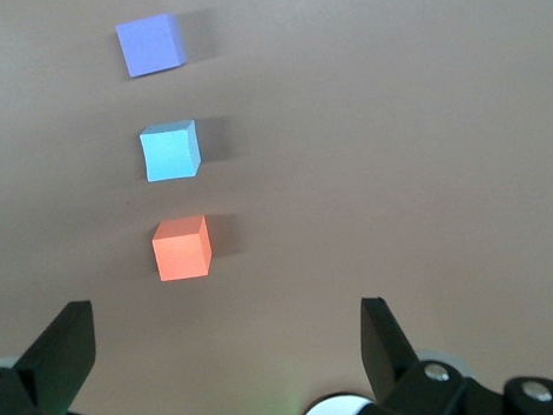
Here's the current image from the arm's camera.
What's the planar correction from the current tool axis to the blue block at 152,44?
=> Left by 104 mm, up by 127 mm.
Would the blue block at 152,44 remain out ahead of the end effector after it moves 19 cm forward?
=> Yep.
